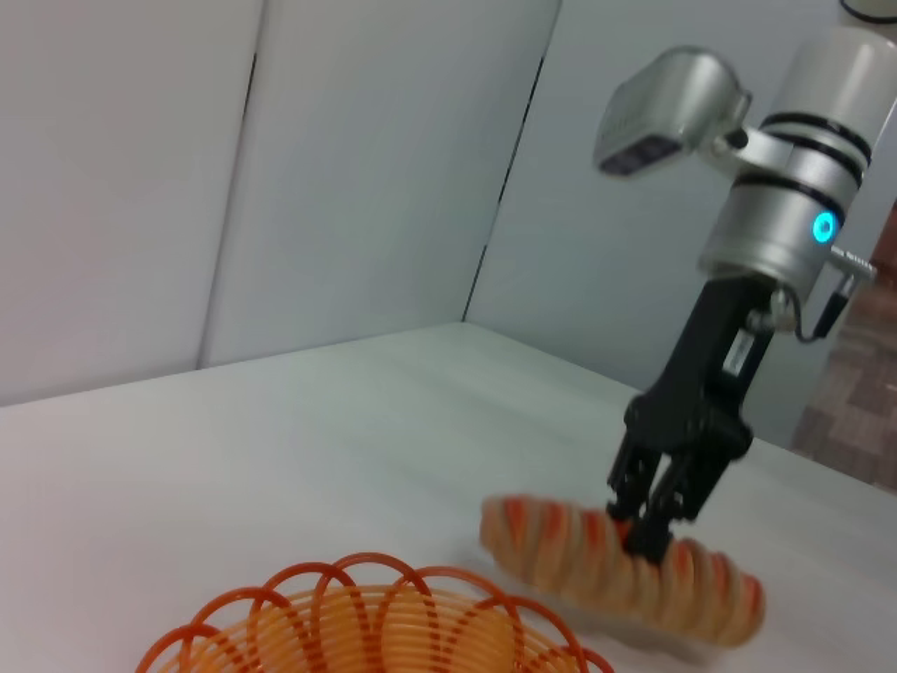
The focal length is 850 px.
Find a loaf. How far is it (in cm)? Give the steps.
Position in the image: (622, 568)
Edge pixels: (482, 526), (764, 614)
Size in pixels = sqrt((764 - 482)^2 + (614 - 526)^2) = 295 px
True size ≈ 13.1 cm
Distance from the camera = focal length * true size / size in pixels = 850 * 13.1 / 295 = 37.7 cm
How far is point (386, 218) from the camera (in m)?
0.708
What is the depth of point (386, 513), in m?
0.460
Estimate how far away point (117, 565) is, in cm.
35.9
